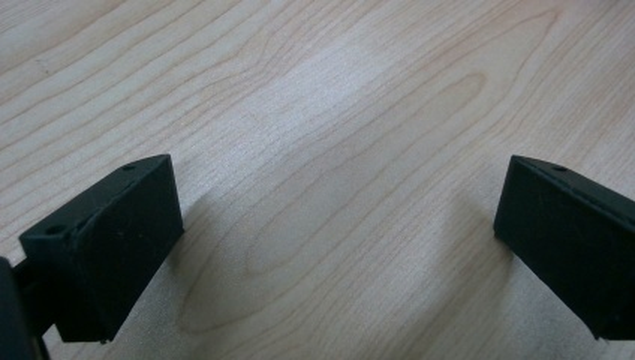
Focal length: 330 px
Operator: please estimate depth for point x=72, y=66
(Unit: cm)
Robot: It's about 11.6 cm away.
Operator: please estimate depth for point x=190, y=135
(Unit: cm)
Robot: It's about 10.6 cm away.
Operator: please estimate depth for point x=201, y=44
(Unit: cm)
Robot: It's about 12.0 cm away.
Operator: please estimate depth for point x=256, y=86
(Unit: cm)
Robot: It's about 11.4 cm away.
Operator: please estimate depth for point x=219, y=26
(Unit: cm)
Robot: It's about 12.3 cm away.
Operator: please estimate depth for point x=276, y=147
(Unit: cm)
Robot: It's about 10.5 cm away.
